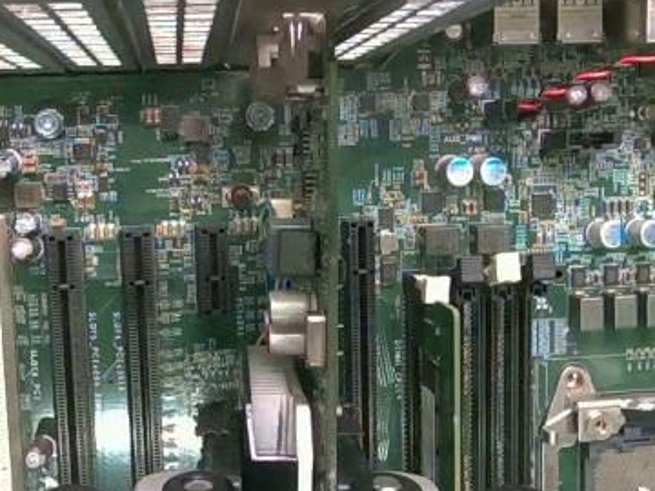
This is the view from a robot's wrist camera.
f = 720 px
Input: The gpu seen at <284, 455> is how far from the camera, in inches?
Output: 4.9 inches
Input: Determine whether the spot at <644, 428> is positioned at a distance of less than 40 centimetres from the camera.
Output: Yes
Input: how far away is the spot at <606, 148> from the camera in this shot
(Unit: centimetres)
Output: 22.0 centimetres
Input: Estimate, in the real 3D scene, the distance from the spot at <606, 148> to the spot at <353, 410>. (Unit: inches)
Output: 4.2 inches
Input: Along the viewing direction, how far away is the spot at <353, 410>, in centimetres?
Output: 21.2 centimetres
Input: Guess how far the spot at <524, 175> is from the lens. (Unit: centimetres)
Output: 21.8 centimetres
